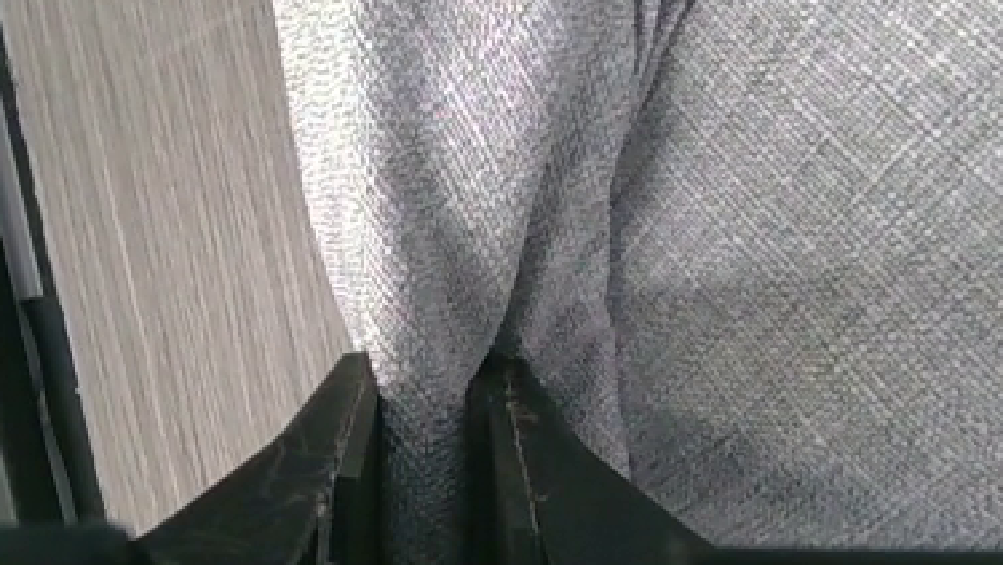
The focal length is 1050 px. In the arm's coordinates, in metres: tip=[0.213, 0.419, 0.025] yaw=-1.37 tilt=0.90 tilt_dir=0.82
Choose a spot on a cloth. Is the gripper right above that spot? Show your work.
Cloth: at (793, 6)
Going straight down, the gripper lands at: (491, 368)
Offset right in the picture ~ 0.044 m
Offset up in the picture ~ 0.052 m
Picture right, in the arm's axes = (cos(yaw), sin(yaw)) = (cos(-1.37), sin(-1.37)) = (0.199, -0.980)
Picture up, in the arm's axes = (-sin(yaw), cos(yaw)) = (0.980, 0.199)
Move = offset right * picture right + offset up * picture up = 0.044 * (0.199, -0.980) + 0.052 * (0.980, 0.199) = (0.060, -0.033) m
Target = tip + move = (0.213, 0.419) + (0.060, -0.033) = (0.273, 0.386) m
Distance to move = sqrt(0.060**2 + (-0.033)**2) = 0.068 m
Lined up (within 0.02 m)? 0.068 >= 0.02, so no
